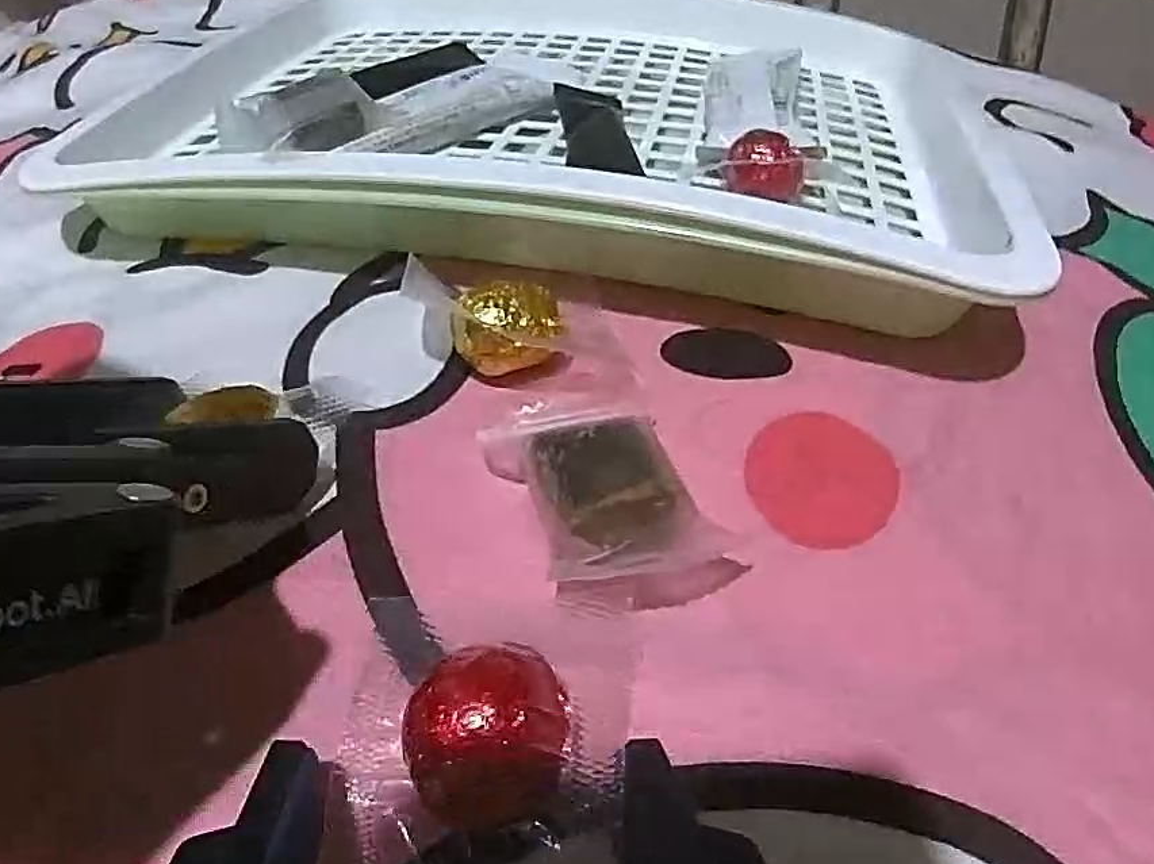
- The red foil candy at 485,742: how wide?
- 26 mm.
